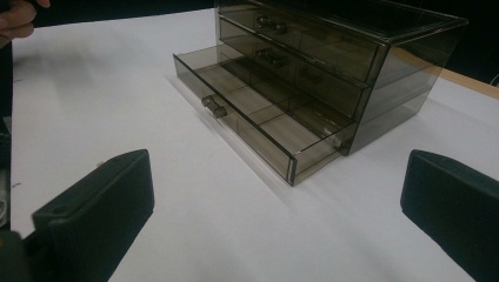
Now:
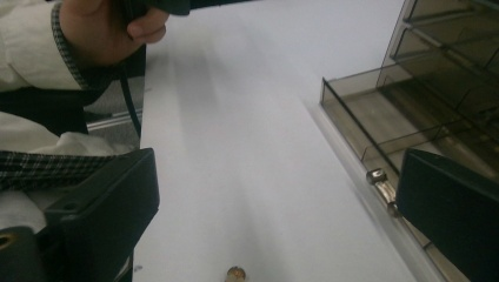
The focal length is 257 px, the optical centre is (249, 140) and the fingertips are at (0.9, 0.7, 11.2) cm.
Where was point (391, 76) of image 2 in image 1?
[225, 54]
